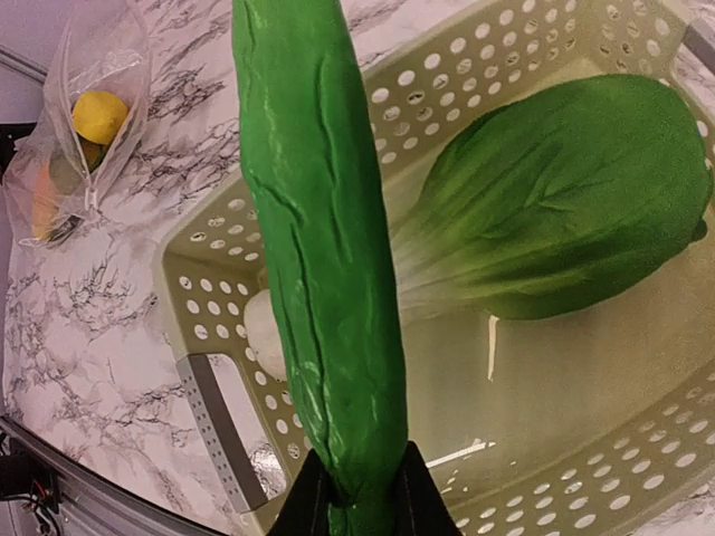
camera to point (x=150, y=448) distance pls
around 28.3cm
In this picture, how far from the camera is point (x=276, y=80)?
around 6.8cm
Is point (x=655, y=465) or point (x=541, y=382) the nearer one?
point (x=655, y=465)
Who's farther from the camera here, point (x=49, y=482) or point (x=619, y=511)?
point (x=49, y=482)
What's the depth of point (x=565, y=16) in this frame?
around 15.3cm
